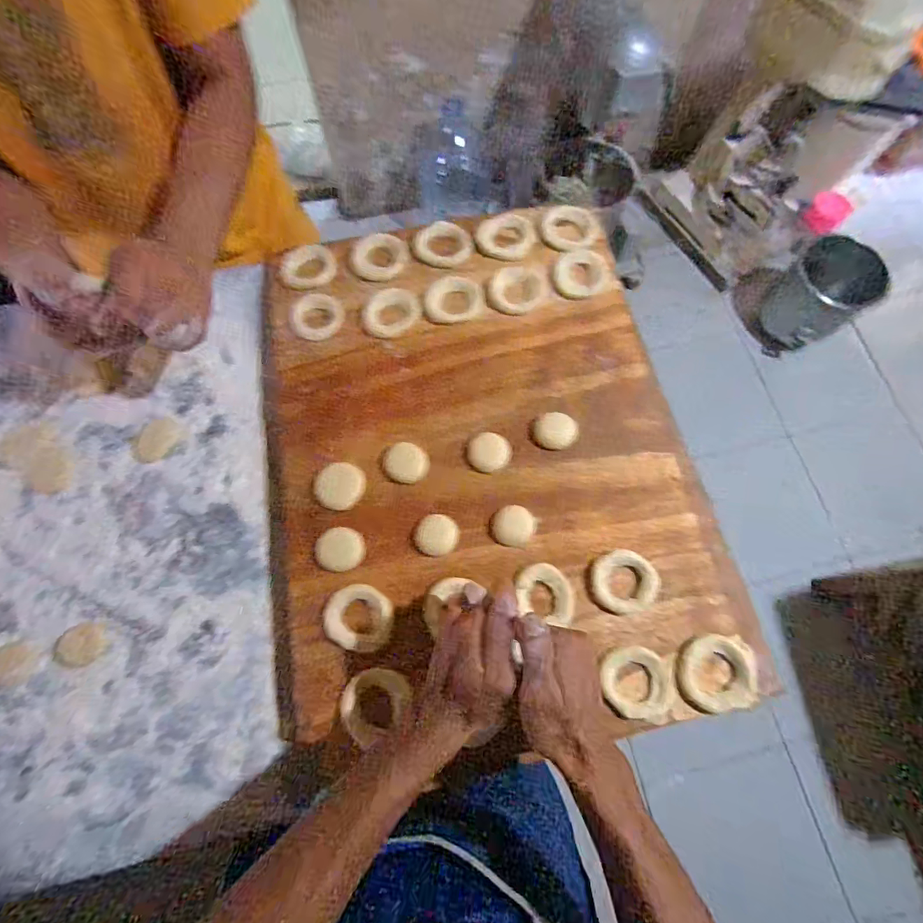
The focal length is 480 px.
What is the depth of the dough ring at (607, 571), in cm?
46.1
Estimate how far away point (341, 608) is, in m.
0.450
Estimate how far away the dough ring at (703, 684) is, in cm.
42.6
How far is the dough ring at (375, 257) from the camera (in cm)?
59.1
